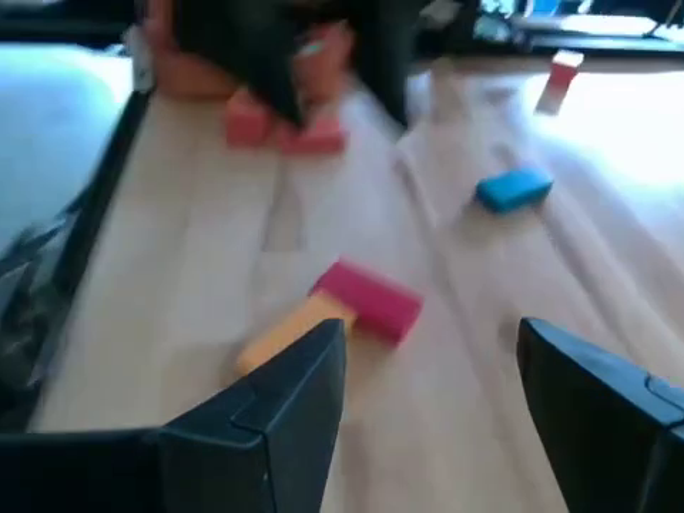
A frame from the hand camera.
Q: Work out which of the spot at pixel 71,121 and the spot at pixel 395,46 is closer to the camera.
A: The spot at pixel 395,46.
Q: Depth estimate for the spot at pixel 325,421, please.
A: About 0.088 metres.
Q: From the viewpoint of this shot, is the spot at pixel 77,69 under 0.72 metres away? Write 1 for yes and 0 for no.
A: 1
Q: closest to cam between the spot at pixel 614,384 and the spot at pixel 195,345?
A: The spot at pixel 614,384.
Q: Where along the depth axis is the spot at pixel 181,238, counting from the camera?
A: About 0.325 metres.
Q: Could you tell me how far apart the spot at pixel 181,238 and the spot at pixel 71,121 really are?
A: About 0.194 metres.
